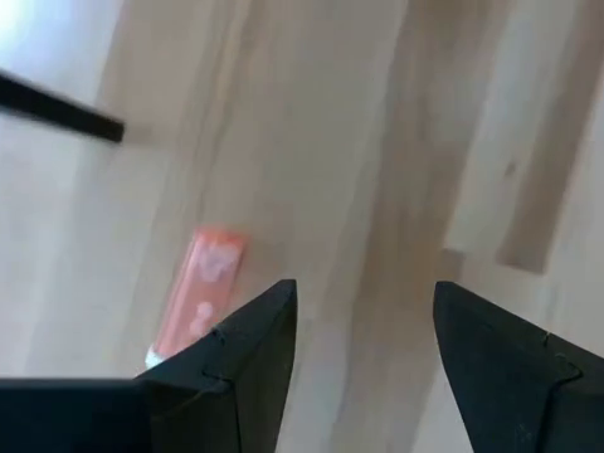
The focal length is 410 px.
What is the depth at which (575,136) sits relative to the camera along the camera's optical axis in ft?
0.538

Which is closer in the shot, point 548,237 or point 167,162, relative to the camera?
point 548,237

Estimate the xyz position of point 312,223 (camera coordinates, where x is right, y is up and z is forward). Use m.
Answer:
(0.005, 0.001, 0.186)

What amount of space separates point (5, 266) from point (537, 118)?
264 millimetres

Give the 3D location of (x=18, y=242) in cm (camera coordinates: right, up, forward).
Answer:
(-14.2, -0.8, 21.6)

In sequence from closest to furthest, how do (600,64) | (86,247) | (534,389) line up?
(534,389), (600,64), (86,247)

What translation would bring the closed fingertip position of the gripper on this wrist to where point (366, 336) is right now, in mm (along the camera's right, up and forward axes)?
(10, -29, 73)

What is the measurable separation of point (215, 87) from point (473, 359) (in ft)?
0.547

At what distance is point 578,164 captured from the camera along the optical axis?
0.164 metres

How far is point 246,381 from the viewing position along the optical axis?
61 mm

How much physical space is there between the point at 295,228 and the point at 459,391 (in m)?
0.113

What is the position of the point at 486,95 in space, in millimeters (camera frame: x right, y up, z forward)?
(80, 57, 172)

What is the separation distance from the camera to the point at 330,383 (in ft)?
0.603

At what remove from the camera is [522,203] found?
6.61 inches

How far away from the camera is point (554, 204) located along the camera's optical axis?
16.5 centimetres

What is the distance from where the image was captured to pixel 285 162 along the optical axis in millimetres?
189

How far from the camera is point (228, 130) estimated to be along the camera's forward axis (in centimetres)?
19.5

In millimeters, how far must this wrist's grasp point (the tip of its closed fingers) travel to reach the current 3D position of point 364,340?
80

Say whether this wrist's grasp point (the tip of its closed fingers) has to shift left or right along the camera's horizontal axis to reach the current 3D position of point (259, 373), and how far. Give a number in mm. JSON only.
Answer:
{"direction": "left", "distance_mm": 26}

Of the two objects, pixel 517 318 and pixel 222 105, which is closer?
pixel 517 318

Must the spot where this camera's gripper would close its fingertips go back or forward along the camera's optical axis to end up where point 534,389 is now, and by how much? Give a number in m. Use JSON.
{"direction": "back", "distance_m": 0.047}

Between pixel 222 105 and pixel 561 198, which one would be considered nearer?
pixel 561 198

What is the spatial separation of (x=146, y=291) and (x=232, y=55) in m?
0.119

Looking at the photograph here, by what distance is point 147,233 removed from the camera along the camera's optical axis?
0.202m

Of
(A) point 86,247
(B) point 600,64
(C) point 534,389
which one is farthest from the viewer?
(A) point 86,247

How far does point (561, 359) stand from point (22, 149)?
246mm

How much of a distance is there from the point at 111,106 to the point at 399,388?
0.191 meters
